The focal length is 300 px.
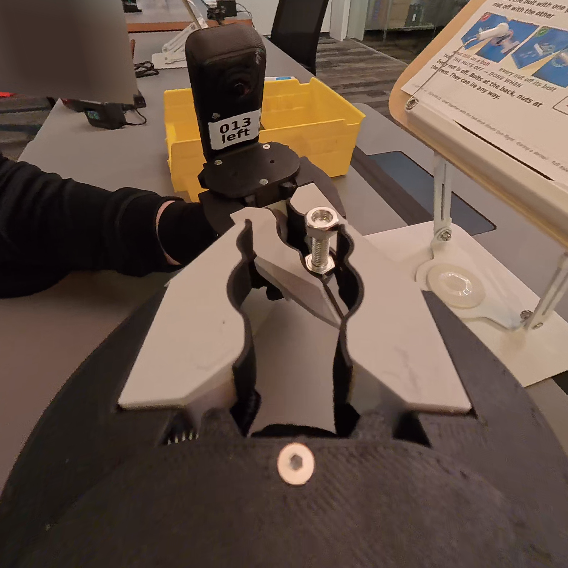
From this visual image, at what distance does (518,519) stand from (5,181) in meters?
0.446

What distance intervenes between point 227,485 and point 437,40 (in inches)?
15.78

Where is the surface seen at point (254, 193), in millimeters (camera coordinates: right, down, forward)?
(-20, -65, 208)

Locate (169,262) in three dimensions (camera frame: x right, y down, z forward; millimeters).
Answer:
(-122, -25, 332)

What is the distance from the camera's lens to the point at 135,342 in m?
0.078

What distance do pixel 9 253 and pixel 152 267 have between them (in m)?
0.148

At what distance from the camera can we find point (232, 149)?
0.751ft

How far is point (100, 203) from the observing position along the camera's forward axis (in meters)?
0.318

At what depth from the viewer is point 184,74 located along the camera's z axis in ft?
3.154

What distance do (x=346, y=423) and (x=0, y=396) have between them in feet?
0.975

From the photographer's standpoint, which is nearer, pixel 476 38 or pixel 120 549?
pixel 120 549

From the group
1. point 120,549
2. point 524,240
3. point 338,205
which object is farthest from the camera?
point 524,240

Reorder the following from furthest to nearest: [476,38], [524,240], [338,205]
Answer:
[524,240] → [476,38] → [338,205]

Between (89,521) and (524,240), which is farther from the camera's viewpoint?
(524,240)

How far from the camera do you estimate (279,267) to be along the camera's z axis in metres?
0.176

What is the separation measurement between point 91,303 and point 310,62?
1487 millimetres

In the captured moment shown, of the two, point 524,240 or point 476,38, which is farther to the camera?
point 524,240

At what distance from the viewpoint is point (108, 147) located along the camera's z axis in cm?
59.9

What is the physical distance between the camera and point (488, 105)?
0.224 meters

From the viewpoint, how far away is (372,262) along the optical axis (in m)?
0.104

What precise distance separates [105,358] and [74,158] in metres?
0.656

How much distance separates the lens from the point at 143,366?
0.073 m

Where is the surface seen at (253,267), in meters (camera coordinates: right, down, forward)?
(-0.019, -0.012, 0.198)
